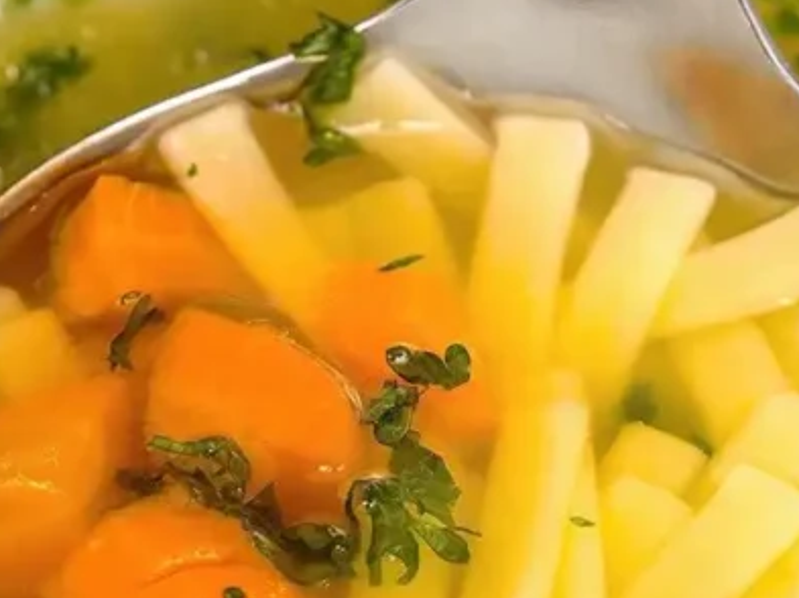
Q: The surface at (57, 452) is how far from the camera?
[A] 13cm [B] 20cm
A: B
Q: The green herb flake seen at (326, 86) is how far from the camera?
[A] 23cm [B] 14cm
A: A
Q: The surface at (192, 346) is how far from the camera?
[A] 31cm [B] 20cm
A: B
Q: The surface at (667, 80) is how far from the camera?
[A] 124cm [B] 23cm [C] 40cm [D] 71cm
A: B
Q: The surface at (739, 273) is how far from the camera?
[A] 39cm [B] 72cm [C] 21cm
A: C
